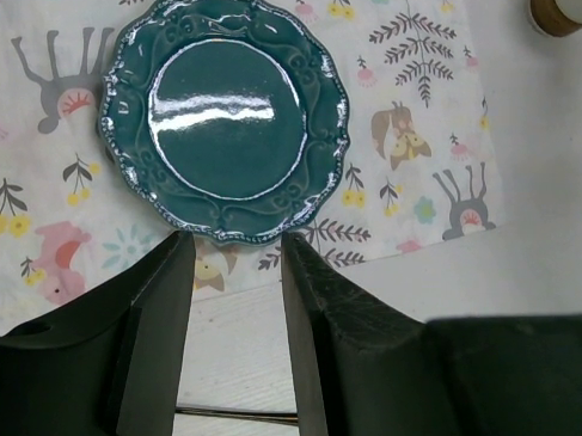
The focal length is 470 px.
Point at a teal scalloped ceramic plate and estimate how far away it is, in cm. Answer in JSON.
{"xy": [224, 117], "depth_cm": 37.6}
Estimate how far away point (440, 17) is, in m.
0.481
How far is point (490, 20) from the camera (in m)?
0.509
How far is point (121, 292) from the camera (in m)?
0.094
